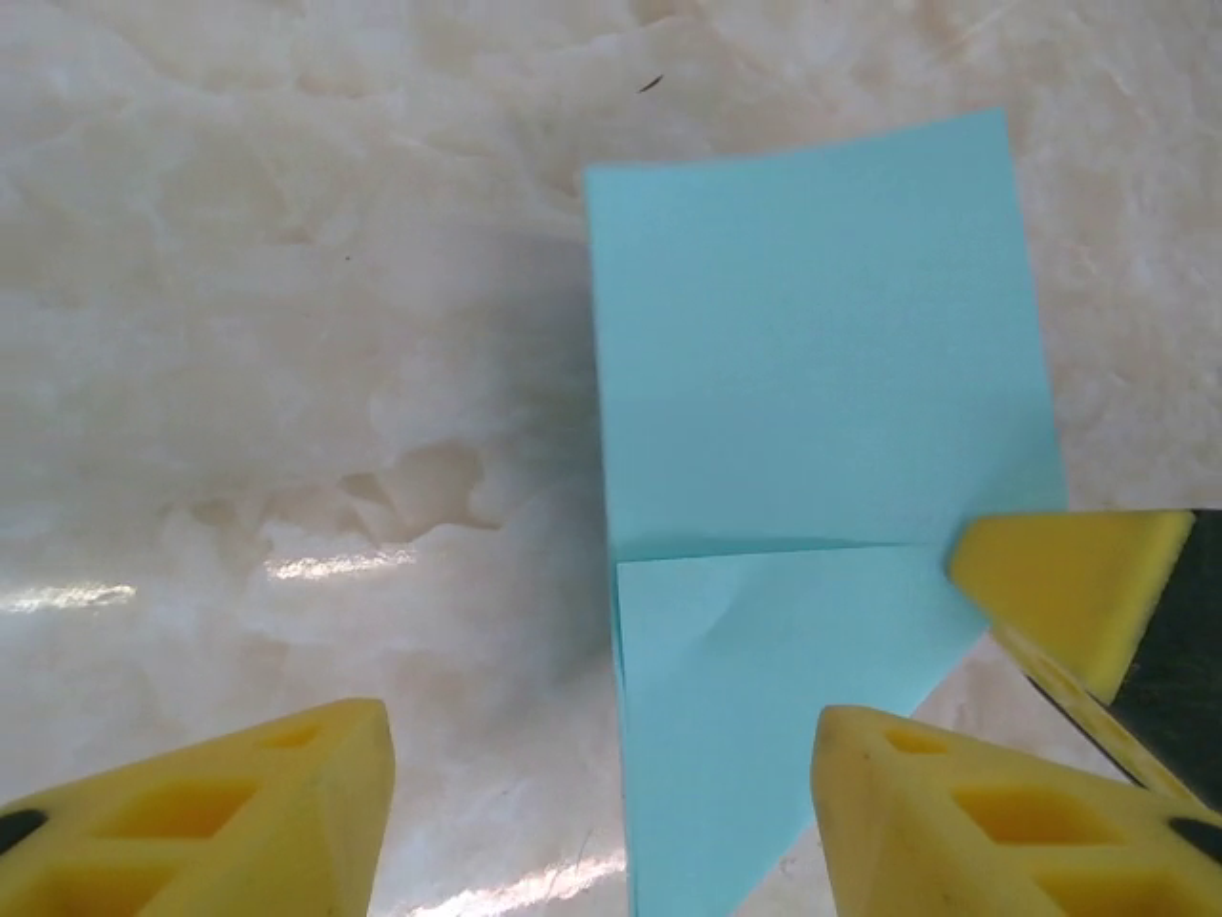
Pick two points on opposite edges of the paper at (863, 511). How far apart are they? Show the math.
True size ≈ 9.3 cm
Endpoints: (610, 528), (1063, 499)
Apparent size = sqrt((1063 - 610)^2 + (528 - 499)^2) = 454 px
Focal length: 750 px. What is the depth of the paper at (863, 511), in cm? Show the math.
Depth = focal length * true size / apparent size = 750 * 9.3 / 454 = 15.4 cm
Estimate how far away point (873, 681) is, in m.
0.152
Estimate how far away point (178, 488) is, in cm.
18.3
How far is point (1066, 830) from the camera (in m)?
0.068
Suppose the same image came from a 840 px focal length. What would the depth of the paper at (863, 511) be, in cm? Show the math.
Depth = focal length * true size / apparent size = 840 * 9.3 / 454 = 17.2 cm
